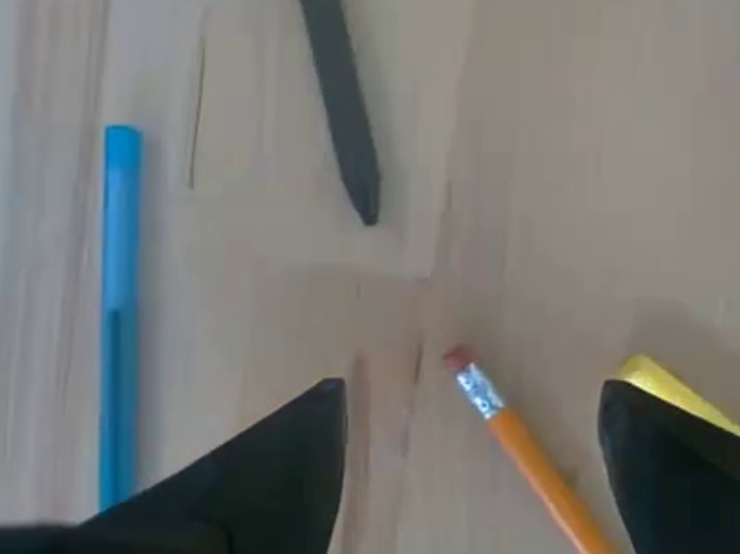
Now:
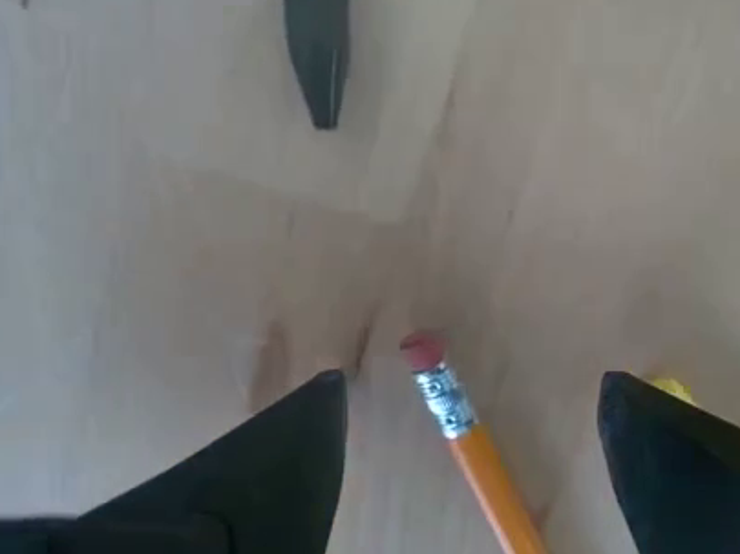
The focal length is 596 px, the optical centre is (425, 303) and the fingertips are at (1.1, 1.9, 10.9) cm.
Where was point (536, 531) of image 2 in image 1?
[570, 490]
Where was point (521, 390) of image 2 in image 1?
[539, 380]
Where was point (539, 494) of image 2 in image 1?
[568, 460]
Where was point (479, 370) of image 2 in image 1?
[502, 367]
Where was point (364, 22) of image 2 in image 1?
[386, 158]
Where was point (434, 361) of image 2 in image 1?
[465, 364]
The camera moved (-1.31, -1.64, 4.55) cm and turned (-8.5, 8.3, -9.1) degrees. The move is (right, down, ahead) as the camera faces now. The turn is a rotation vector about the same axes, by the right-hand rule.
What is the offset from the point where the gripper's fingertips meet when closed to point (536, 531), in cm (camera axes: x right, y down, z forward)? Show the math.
Same point in image 1: (570, 490)
Lens distortion: small
Corrected for the turn = (570, 490) rotated by (8.5, -8.3, 9.1) degrees = (455, 407)
Disparity in y = 407 - 531 = -124 px
Pixels from centre = 407 - 303 = 104 px
Depth = (focal length * move down - pixels from centre * move ahead) / disparity = (596 * (-1.64) - 104 * 4.55) / (-124) = (-977.44 - 473.2) / (-124) = -1450.64 / (-124) = 11.7 cm
Right of the camera = (x - centre x) * depth / focal length = (536 - 425) * 11.7 / 596 = 2.2 cm
Down from the camera = (y - centre y) * depth / focal length = (531 - 303) * 11.7 / 596 = 4.5 cm
From the fingertips = (right, down, depth) - fingertips = (2.2, 4.5, 11.7) - (1.1, 1.9, 10.9) = (1.1, 2.6, 0.8) cm
Is that point where the fingertips would close? no
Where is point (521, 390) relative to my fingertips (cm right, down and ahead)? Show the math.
Same point in image 1: (539, 380)
Lens distortion: small
Corrected for the turn = (539, 380) rotated by (8.5, -8.3, 9.1) degrees = (445, 301)
Disparity in y = 301 - 390 = -89 px
Pixels from centre = 301 - 303 = -2 px
Depth = (focal length * move down - pixels from centre * move ahead) / disparity = (596 * (-1.64) - (-2) * 4.55) / (-89) = (-977.44 - (-9.1)) / (-89) = -968.34 / (-89) = 10.9 cm
Right of the camera = (x - centre x) * depth / focal length = (521 - 425) * 10.9 / 596 = 1.8 cm
Down from the camera = (y - centre y) * depth / focal length = (390 - 303) * 10.9 / 596 = 1.6 cm
From the fingertips = (right, down, depth) - fingertips = (1.8, 1.6, 10.9) - (1.1, 1.9, 10.9) = (0.7, -0.3, 0.0) cm
Is that point where the fingertips would close? yes
